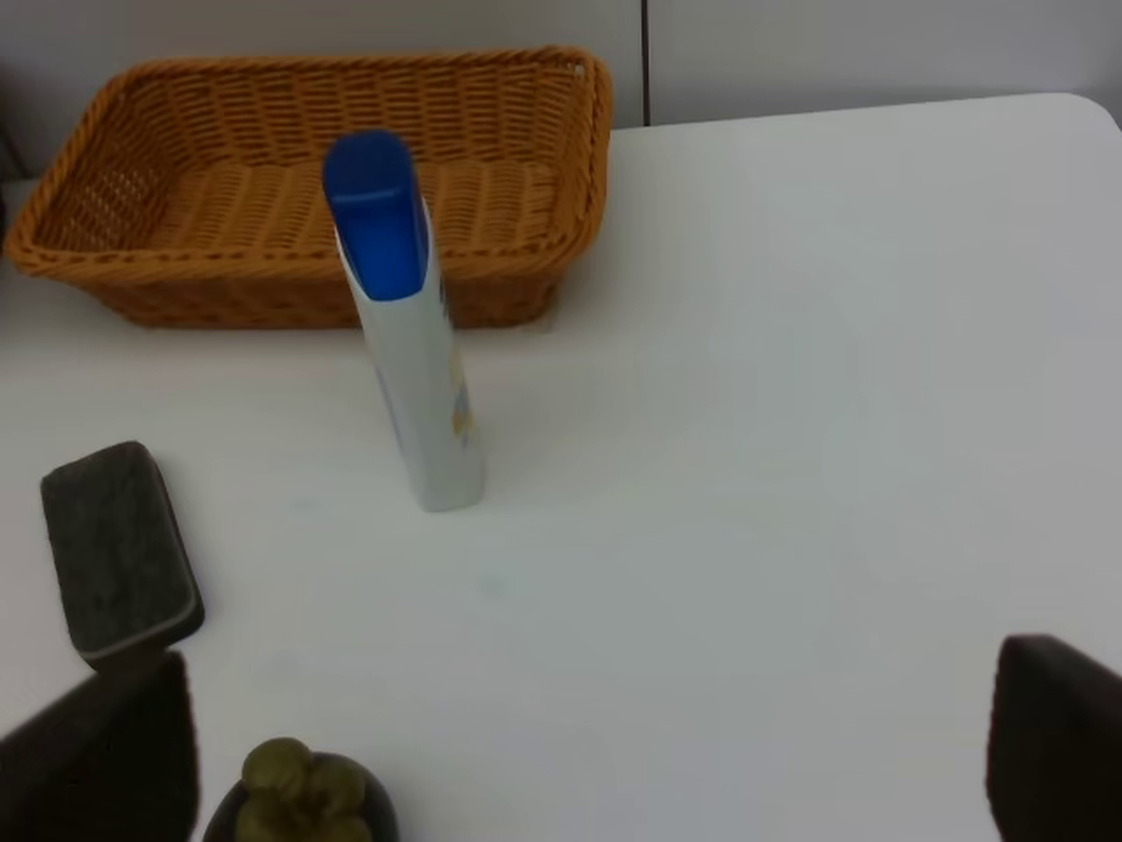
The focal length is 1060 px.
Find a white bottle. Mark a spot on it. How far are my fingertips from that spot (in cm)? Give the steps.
Where the fingertips would meet: pixel (586, 688), depth ≈ 12.0 cm
White bottle: pixel (405, 325), depth ≈ 38.2 cm
Forward = object depth − fingertip depth = 38.2 − 12.0 = 26.2 cm
Right of the fingertips ≈ -5.9 cm
Down from the fingertips ≈ -6.5 cm
Total distance = √(forward² + right² + down²) = √(26.2² + (-5.9)² + (-6.5)²) = 27.6 cm
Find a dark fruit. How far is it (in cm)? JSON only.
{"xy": [300, 792], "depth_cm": 32.3}
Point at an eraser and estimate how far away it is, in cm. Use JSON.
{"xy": [120, 553], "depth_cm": 44.2}
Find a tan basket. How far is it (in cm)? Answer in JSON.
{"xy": [318, 71], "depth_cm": 62.0}
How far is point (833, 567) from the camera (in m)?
0.436
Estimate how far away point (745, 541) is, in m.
0.448
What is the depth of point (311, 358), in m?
0.540
